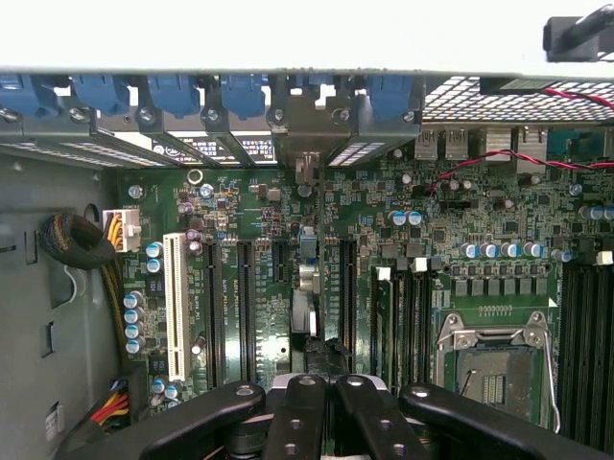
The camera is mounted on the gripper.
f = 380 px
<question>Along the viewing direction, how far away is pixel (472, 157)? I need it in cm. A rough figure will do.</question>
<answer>22</answer>
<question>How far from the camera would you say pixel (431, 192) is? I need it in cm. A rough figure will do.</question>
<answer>23</answer>
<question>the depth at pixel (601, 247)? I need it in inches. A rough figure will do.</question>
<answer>9</answer>
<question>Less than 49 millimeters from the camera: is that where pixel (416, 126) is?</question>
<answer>No.</answer>
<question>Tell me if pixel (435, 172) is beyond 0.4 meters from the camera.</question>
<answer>No.</answer>
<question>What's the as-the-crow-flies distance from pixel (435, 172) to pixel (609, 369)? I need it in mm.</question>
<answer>175</answer>
